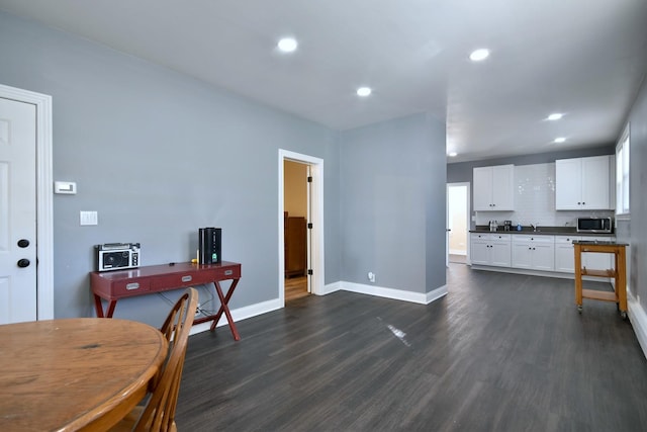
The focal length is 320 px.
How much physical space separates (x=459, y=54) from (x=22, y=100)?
3461mm

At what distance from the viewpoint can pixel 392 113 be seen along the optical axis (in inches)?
176

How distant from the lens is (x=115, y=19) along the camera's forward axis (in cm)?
238

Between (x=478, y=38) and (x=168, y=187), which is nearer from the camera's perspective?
(x=478, y=38)

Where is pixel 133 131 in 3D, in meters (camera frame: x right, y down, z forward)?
(-1.71, -0.77, 2.92)

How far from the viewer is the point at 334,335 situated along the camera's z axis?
326 centimetres

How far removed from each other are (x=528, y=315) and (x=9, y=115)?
5335 millimetres

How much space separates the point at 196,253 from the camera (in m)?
3.36

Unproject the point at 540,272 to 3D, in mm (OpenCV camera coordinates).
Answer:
(4362, 1139, 6508)

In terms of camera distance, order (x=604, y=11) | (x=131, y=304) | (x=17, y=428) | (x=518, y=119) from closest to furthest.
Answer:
1. (x=17, y=428)
2. (x=604, y=11)
3. (x=131, y=304)
4. (x=518, y=119)

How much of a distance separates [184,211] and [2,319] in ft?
4.98

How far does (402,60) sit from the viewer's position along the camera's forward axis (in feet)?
9.71

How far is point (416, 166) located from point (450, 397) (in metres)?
3.06

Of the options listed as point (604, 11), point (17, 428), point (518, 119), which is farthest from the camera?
point (518, 119)

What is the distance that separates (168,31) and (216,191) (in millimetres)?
1558

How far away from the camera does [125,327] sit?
4.22 feet

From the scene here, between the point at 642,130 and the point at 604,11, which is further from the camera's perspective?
the point at 642,130

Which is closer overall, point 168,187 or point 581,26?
point 581,26

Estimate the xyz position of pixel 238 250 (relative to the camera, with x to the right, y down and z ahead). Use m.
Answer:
(-0.99, 0.40, 3.76)

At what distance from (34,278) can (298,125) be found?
131 inches

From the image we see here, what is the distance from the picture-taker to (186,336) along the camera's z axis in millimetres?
990

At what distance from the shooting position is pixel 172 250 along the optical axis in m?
3.17

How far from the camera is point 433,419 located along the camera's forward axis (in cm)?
191
